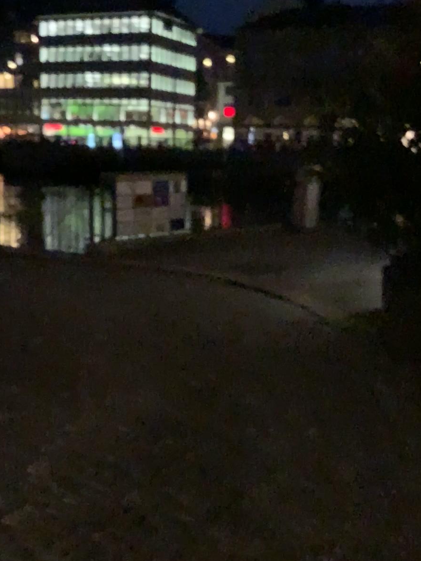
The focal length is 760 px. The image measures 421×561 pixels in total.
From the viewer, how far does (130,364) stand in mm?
4827

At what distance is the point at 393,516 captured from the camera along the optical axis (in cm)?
289

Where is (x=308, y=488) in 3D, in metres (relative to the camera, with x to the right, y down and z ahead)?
(0.41, 0.86, 3.12)

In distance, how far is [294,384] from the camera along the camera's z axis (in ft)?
14.8

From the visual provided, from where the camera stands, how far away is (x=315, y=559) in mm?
2540

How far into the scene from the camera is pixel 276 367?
16.0ft

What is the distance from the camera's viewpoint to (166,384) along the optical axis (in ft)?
14.5

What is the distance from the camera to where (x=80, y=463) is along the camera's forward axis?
10.7 ft

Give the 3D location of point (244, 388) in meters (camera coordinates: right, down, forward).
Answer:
(0.20, 0.63, 4.40)

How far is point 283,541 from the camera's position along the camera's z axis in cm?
266

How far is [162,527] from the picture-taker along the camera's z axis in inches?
107
